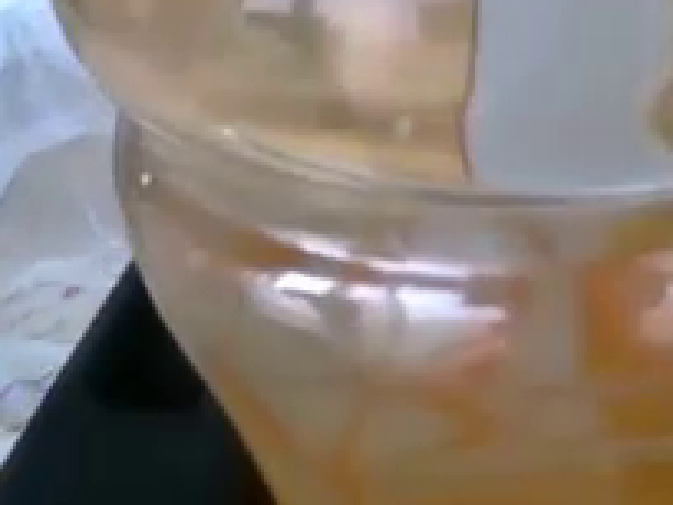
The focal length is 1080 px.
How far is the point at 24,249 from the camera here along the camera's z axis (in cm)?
65.4

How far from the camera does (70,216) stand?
26.71 inches

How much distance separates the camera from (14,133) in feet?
2.22

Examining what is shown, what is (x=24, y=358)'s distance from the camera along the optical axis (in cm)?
53.8

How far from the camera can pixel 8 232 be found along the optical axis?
660 mm

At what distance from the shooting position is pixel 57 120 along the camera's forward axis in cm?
68.2
